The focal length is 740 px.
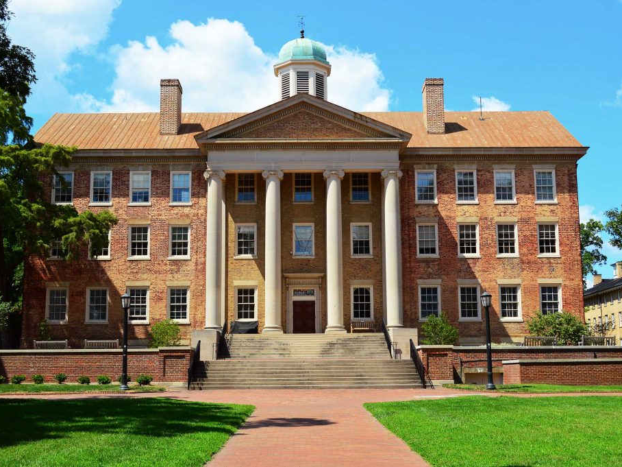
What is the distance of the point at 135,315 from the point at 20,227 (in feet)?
26.1

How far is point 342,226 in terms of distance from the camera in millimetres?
41437

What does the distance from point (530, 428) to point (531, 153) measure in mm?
30464

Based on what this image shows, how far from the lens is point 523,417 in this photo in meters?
15.2

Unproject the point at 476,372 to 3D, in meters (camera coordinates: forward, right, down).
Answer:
(30.80, 6.84, 5.72)

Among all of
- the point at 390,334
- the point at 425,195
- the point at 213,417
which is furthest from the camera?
the point at 425,195

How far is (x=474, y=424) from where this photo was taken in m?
14.4

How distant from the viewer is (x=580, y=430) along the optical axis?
1314cm

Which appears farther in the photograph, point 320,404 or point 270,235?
point 270,235

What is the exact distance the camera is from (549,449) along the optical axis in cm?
1122

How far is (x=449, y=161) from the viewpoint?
137ft

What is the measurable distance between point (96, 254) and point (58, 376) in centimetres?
1015

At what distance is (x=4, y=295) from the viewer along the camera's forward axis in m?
37.9

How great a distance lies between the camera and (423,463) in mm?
10609

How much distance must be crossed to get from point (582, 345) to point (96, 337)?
24678 mm

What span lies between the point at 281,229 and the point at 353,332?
711cm

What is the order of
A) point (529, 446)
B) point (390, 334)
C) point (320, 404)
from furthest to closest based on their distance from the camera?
point (390, 334)
point (320, 404)
point (529, 446)

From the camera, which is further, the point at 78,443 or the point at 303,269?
the point at 303,269

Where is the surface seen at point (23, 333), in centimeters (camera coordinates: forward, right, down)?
(3984, -1538, 535)

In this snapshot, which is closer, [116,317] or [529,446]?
[529,446]

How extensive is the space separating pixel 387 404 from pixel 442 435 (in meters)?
7.17

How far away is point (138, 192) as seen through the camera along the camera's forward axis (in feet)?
137

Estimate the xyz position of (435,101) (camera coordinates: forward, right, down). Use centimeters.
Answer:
(4450, 743, -786)
